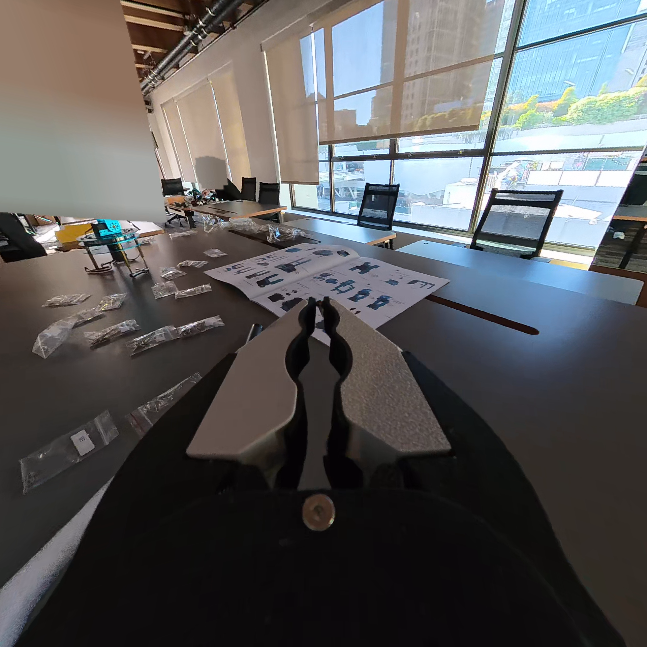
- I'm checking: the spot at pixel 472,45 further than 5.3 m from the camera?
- nope
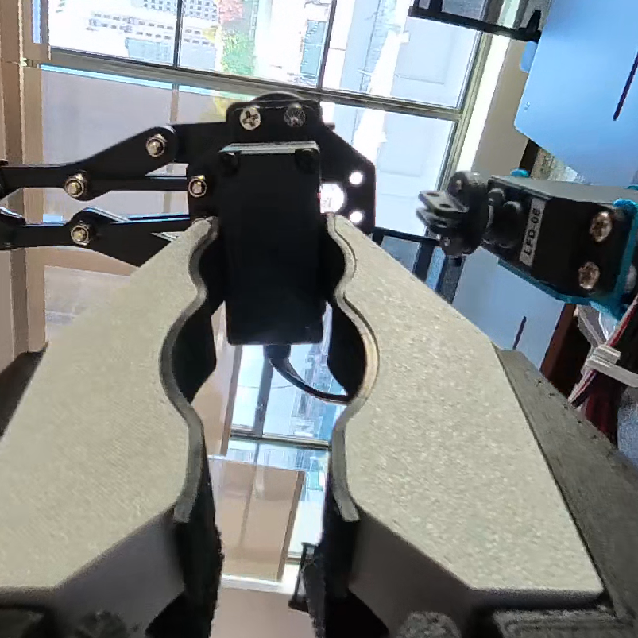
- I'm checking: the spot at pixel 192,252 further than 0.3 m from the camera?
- nope
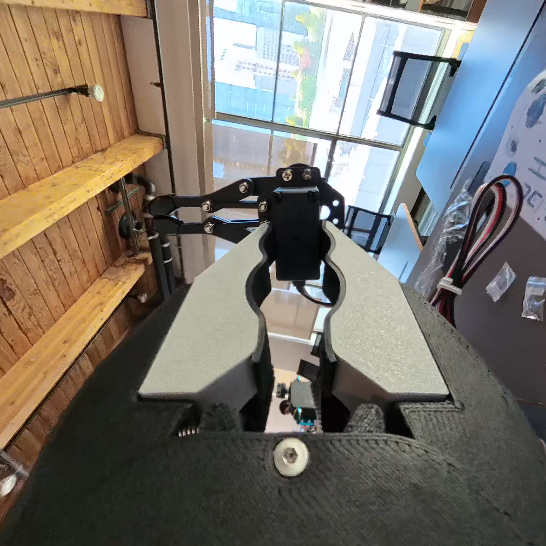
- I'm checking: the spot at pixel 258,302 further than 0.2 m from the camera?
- nope
